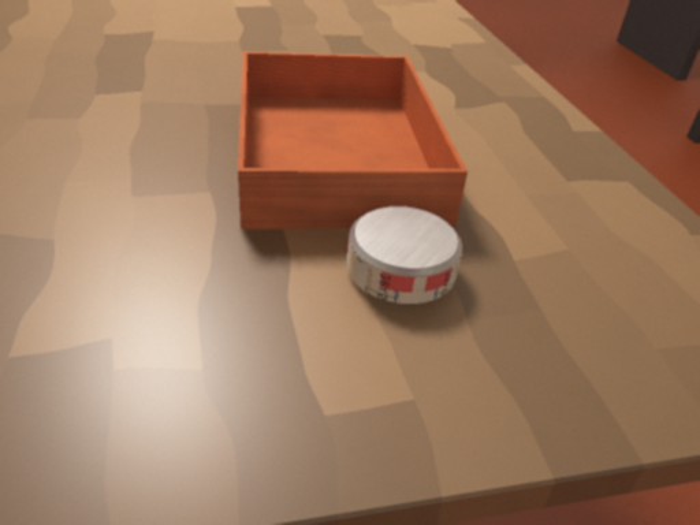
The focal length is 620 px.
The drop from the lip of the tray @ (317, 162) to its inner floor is 5.1 cm.
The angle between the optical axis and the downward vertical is 52°.
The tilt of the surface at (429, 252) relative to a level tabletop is 0°.
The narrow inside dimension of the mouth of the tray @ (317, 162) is 17.6 cm.
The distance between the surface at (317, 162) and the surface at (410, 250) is 19.3 cm.
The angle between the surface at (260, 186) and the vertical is 0°.
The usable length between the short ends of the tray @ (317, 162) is 24.8 cm.
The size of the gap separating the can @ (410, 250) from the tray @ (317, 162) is 1.6 cm.
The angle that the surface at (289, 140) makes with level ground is 0°.
